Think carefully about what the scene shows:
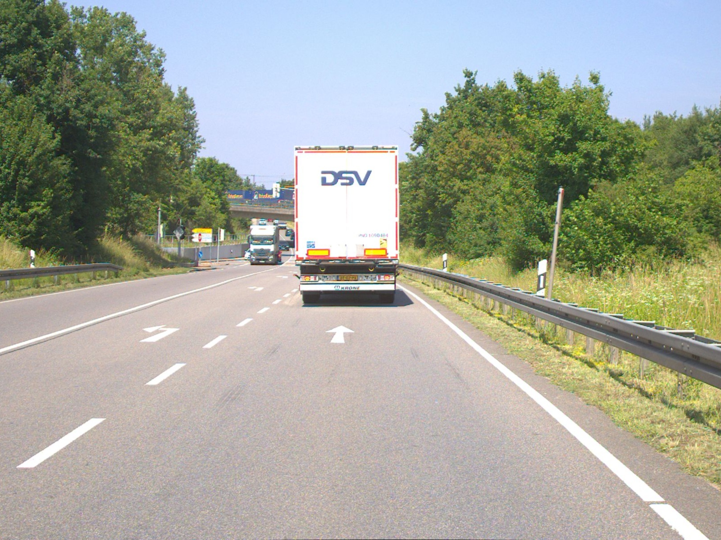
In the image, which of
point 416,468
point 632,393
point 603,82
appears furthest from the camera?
point 603,82

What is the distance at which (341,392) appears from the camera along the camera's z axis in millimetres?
15652

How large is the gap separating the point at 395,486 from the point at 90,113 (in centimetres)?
6433

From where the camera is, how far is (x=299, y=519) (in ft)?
27.7

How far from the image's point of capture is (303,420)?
42.3 feet

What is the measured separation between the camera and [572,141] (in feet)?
178

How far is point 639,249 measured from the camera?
3958cm

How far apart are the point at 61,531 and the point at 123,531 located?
1.06 feet

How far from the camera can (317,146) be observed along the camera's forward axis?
37.2 meters

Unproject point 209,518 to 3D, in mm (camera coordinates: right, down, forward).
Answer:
(-842, 1381, 8637)

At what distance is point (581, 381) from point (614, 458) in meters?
5.44

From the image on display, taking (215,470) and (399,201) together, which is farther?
(399,201)

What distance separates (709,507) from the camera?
8.78 meters

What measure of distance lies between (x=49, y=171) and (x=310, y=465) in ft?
194

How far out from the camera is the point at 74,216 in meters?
69.1

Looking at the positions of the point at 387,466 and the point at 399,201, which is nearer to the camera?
the point at 387,466

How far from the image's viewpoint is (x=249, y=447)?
37.9 feet

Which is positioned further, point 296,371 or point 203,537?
point 296,371

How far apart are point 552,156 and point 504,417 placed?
43305 mm

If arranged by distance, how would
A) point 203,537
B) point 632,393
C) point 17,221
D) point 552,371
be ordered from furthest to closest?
point 17,221 → point 552,371 → point 632,393 → point 203,537

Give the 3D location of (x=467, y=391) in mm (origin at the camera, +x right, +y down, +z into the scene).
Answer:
(1093, 1235, 15716)

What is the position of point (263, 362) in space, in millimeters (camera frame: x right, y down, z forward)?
(-1241, 1174, 19740)

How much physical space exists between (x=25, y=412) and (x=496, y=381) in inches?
217
